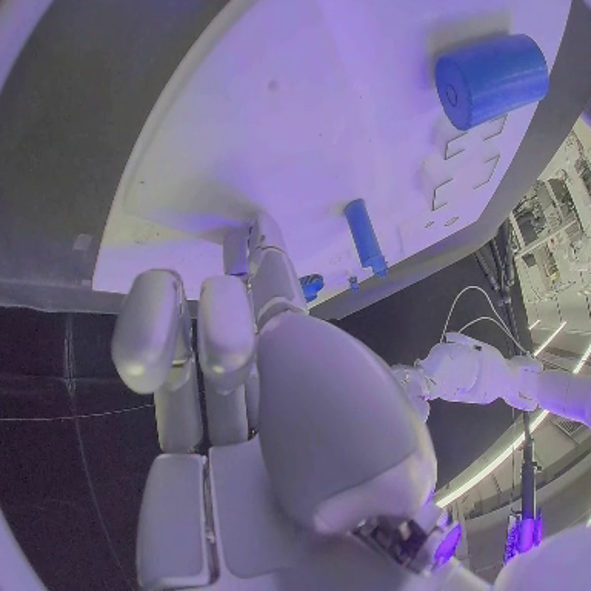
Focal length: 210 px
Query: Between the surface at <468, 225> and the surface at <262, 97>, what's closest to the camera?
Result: Should be the surface at <262, 97>.
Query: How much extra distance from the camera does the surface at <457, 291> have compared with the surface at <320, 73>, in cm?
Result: The surface at <457, 291> is farther by 56.1 centimetres.
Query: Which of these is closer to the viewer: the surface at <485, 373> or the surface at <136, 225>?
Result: The surface at <136, 225> is the nearer one.
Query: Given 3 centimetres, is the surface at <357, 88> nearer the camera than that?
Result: no
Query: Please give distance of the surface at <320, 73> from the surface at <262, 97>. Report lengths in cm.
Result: About 2.7 centimetres, straight-line.
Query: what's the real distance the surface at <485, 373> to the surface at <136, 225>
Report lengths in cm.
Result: 53.5 centimetres or so.
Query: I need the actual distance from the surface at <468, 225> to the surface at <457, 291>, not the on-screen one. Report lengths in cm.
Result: I'd say 44.4 centimetres.
